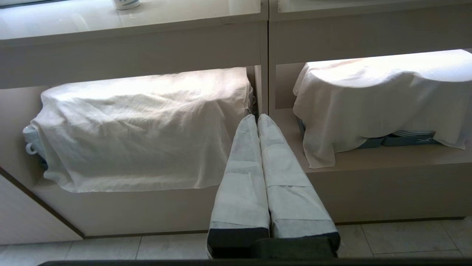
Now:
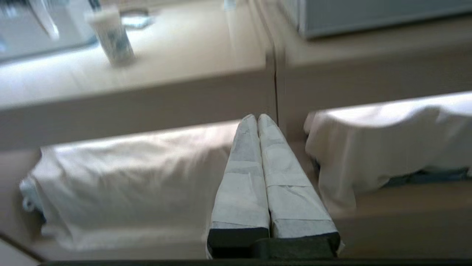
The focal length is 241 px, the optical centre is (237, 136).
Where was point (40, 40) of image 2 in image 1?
out of view
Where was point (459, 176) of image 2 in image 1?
[426, 140]
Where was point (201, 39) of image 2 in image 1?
out of view
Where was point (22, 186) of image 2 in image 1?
[25, 131]
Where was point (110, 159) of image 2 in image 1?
[109, 109]
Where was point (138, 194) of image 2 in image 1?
[136, 143]
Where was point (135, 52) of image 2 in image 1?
[139, 1]
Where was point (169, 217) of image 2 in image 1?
[165, 166]
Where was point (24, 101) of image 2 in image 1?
[37, 34]
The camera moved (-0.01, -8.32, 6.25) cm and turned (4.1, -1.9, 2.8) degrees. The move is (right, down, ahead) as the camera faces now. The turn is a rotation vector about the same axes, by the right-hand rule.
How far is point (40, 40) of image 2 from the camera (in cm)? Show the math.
Same point in image 1: out of view, so can't triangulate
Depth ≈ 63.7 cm
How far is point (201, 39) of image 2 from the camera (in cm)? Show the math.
Same point in image 1: out of view, so can't triangulate
Depth ≈ 54.2 cm
